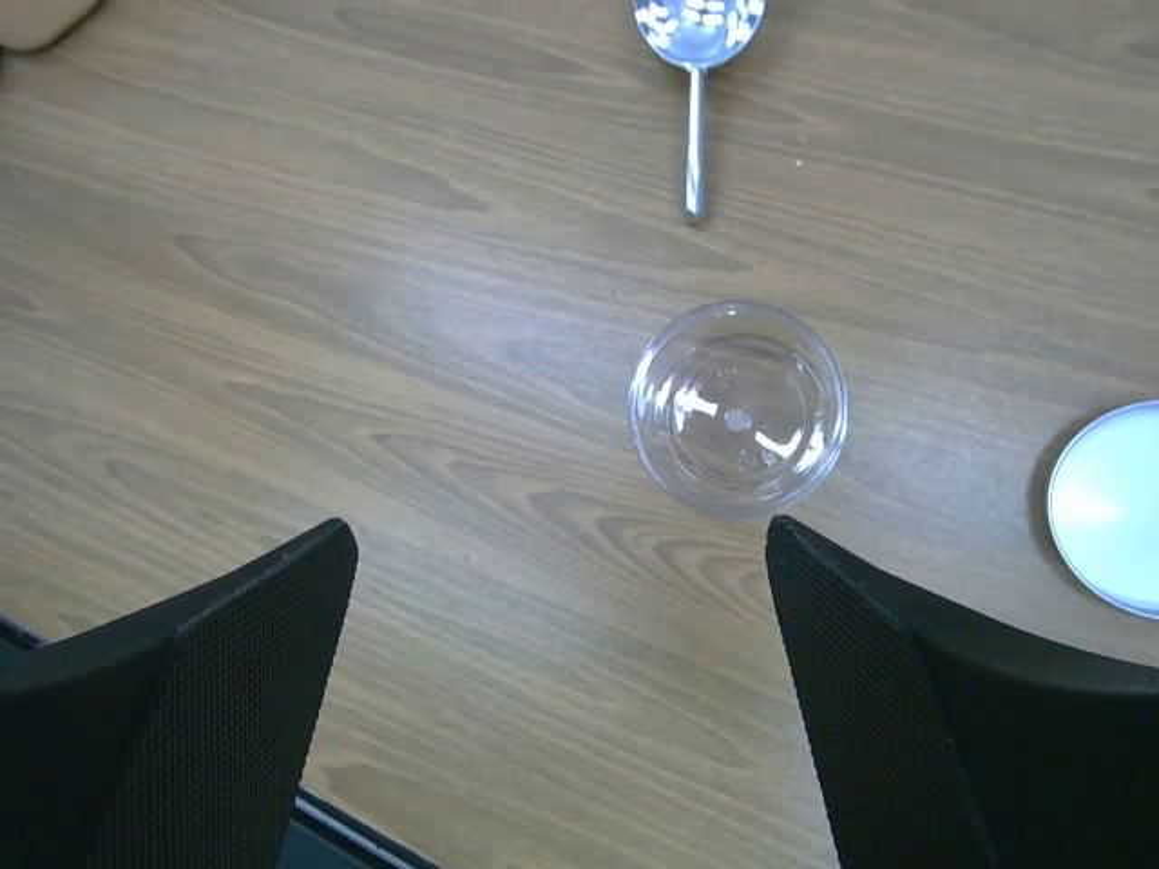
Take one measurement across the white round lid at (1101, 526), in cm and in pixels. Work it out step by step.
Actual span ≈ 7.3 cm
Edge pixels: (1101, 415), (1101, 598)
Span in the image = 598 − 415 = 183 px
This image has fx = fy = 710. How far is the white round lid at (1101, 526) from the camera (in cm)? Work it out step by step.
Depth = focal length × actual span / span in the image = 710 × 7.3 / 183 = 28.3 cm
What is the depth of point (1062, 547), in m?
0.28
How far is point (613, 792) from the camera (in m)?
0.33
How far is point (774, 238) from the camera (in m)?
0.33
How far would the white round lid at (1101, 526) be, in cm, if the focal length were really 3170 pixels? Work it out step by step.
Depth = focal length × actual span / span in the image = 3170 × 7.3 / 183 = 126.5 cm
